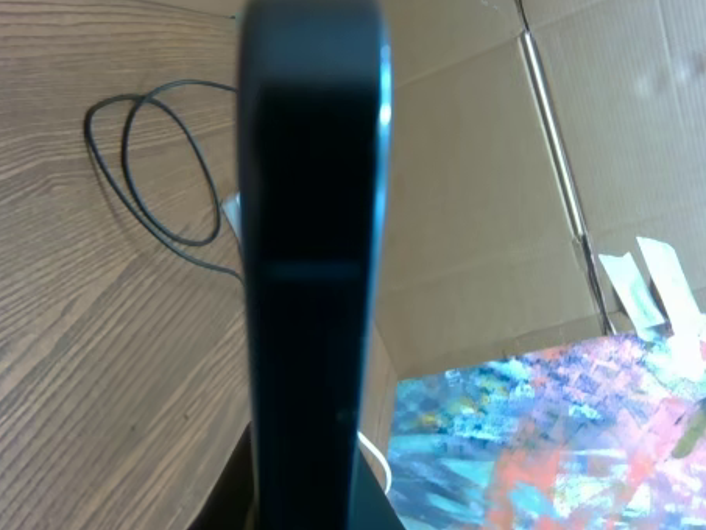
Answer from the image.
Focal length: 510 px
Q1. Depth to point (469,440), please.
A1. approximately 120.1 cm

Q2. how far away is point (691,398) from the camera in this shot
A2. approximately 108.3 cm

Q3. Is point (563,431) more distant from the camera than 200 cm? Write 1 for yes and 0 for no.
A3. 0

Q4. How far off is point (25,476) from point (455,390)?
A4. approximately 97.7 cm

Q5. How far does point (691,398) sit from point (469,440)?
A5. approximately 45.5 cm

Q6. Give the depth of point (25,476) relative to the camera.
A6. approximately 29.1 cm

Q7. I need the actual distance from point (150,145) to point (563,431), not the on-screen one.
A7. approximately 105.5 cm

